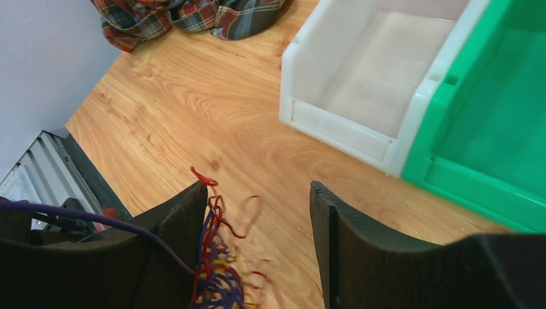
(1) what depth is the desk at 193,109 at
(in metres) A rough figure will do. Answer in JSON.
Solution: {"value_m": 0.37}
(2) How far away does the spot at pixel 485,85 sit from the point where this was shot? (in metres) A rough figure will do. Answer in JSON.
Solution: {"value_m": 0.23}
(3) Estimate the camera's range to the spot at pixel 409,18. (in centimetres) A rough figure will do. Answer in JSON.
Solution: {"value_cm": 28}
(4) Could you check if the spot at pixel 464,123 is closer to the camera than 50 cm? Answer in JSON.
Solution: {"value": true}
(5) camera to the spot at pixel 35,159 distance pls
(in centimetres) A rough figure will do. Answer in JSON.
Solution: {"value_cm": 50}
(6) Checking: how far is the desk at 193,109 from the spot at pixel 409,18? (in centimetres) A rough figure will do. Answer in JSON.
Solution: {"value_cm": 27}
